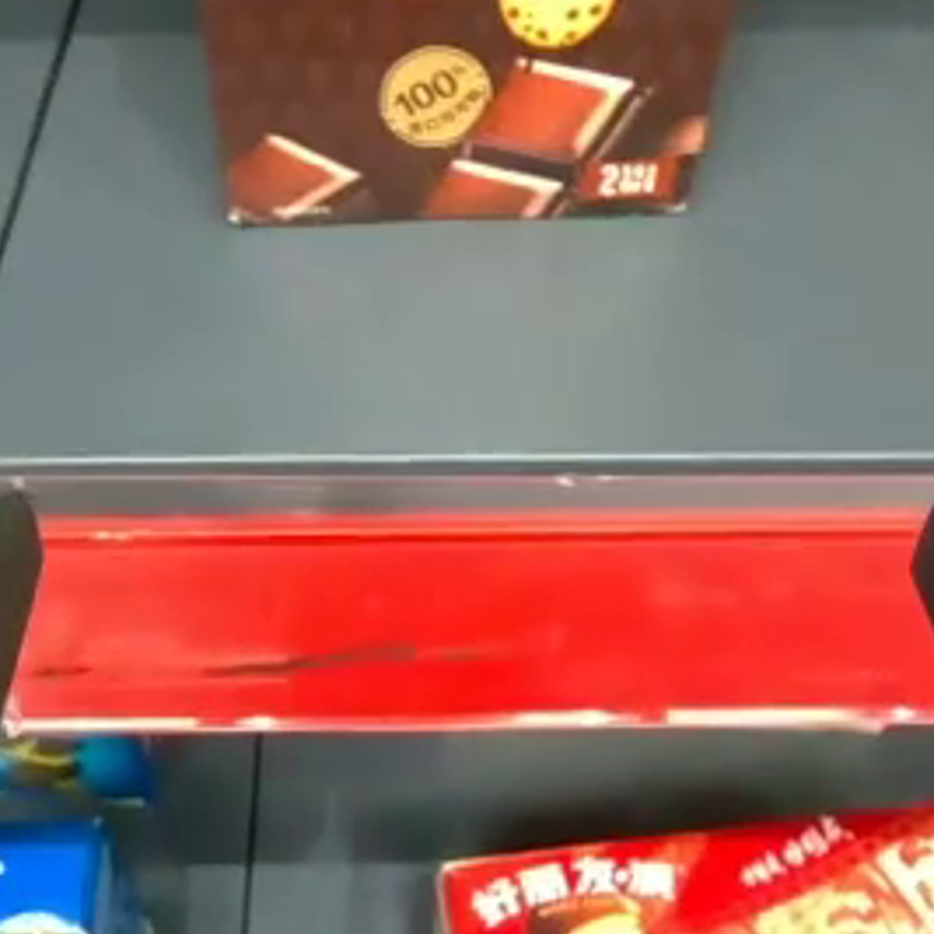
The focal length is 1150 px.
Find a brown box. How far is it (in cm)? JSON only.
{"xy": [460, 78], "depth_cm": 19.6}
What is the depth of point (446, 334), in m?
0.20
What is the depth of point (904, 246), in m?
0.21
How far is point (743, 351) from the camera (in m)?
0.20
